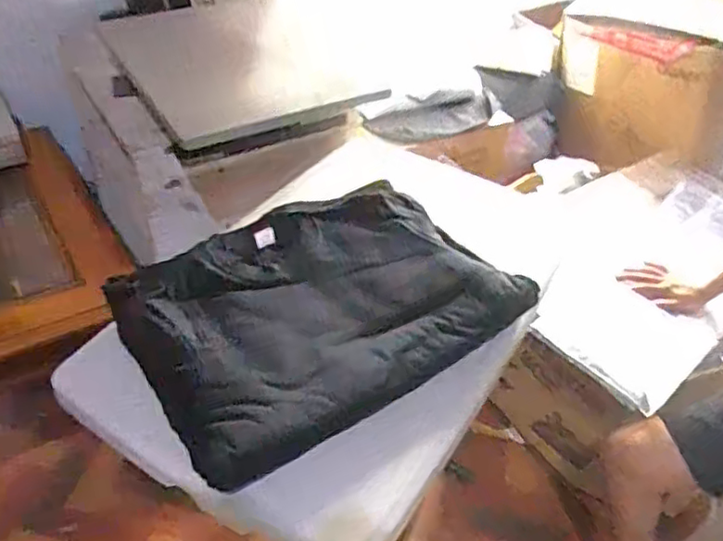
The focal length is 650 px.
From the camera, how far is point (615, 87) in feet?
5.968

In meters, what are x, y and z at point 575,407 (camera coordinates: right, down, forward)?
(0.471, 0.301, 1.427)

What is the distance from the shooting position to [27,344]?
1047 mm

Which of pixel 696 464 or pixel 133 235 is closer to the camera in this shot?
pixel 696 464

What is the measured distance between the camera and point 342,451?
759 millimetres

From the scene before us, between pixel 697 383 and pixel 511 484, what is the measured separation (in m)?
0.577

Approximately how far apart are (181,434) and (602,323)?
2.668 ft

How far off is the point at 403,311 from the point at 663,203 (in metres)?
0.943

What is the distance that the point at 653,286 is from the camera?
50.80 inches

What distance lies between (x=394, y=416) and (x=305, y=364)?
0.126 meters

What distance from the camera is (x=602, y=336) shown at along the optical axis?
1188 millimetres

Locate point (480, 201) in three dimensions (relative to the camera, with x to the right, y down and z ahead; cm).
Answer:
(26.8, -15.6, 145.8)

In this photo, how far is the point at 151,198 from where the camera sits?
119.3 centimetres

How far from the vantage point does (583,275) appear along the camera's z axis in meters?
1.317

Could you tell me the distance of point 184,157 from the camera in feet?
3.693

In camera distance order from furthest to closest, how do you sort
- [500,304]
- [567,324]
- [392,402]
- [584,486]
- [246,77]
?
[246,77]
[584,486]
[567,324]
[500,304]
[392,402]

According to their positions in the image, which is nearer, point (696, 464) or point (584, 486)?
point (696, 464)

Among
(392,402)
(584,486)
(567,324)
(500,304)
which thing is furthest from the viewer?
(584,486)

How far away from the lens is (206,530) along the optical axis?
4.483 ft

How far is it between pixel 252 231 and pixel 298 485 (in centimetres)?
38.6

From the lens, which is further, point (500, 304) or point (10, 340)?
point (10, 340)

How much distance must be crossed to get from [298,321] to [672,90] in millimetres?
1320

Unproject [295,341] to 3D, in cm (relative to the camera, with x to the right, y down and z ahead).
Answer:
(-8.4, 9.0, 82.3)
